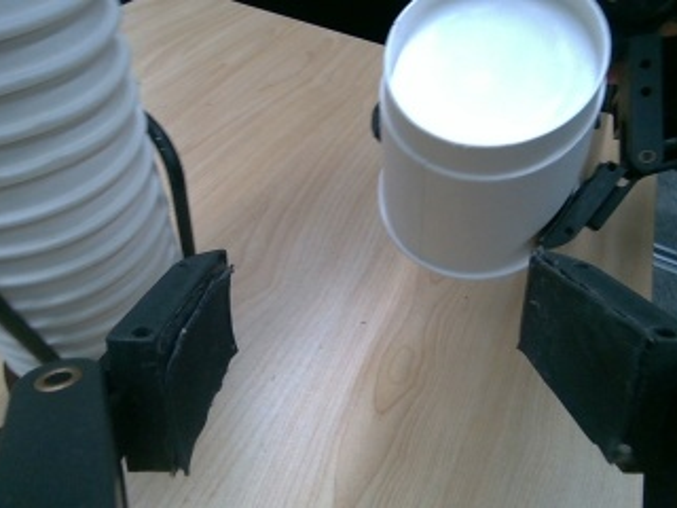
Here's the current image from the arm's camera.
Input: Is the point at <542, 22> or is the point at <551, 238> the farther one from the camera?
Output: The point at <551, 238>.
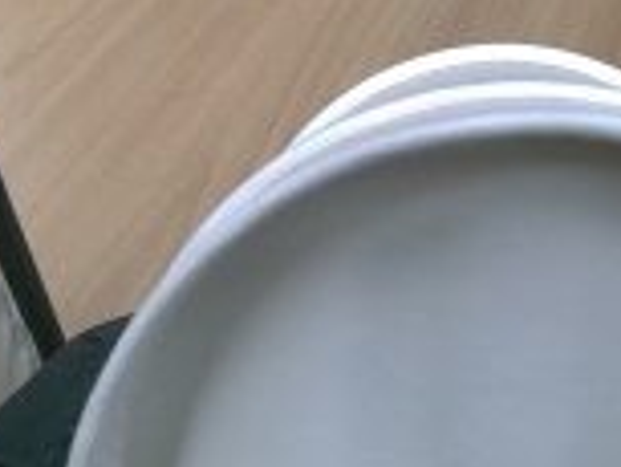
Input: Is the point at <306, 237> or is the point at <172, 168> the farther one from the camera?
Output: The point at <172, 168>.
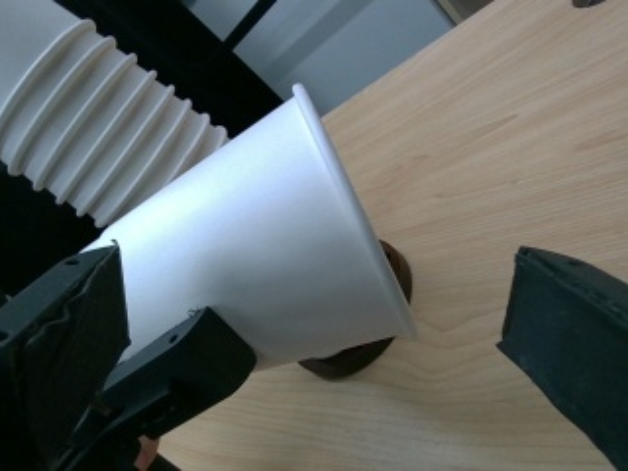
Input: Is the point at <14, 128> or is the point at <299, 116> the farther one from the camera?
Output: The point at <14, 128>.
